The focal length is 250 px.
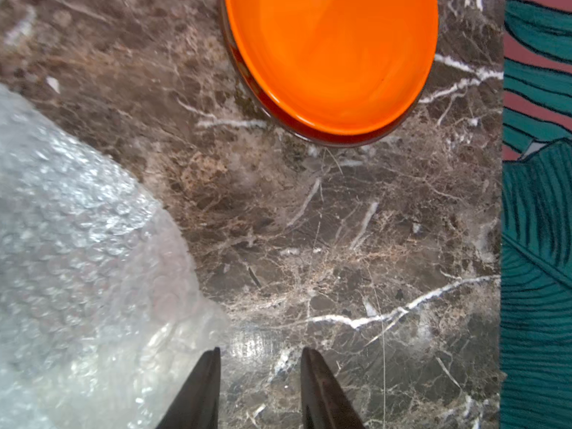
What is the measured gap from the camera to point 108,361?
5.66 inches

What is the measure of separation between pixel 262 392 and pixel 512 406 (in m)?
0.28

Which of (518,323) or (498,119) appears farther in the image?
(518,323)

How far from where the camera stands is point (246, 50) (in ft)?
0.48

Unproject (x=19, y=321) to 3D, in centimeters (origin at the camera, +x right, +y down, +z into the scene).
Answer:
(-15.7, 5.8, 12.7)

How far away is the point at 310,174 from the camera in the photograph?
0.19m

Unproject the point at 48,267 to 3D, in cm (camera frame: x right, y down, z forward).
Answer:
(-14.2, 3.0, 13.2)

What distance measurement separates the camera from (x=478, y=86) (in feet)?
0.82

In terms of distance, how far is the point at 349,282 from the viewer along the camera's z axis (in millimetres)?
205

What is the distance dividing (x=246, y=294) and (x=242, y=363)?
4.6 cm

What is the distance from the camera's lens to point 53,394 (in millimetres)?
133

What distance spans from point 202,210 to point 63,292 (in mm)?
95

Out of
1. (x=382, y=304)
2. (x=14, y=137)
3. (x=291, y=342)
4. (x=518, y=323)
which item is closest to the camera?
(x=14, y=137)

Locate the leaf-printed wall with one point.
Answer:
[559, 225]

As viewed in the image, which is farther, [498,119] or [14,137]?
[498,119]

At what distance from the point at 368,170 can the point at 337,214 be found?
43mm

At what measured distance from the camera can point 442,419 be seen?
240 millimetres

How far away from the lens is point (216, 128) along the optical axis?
16.7cm

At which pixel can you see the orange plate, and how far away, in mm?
[329,59], 183 mm
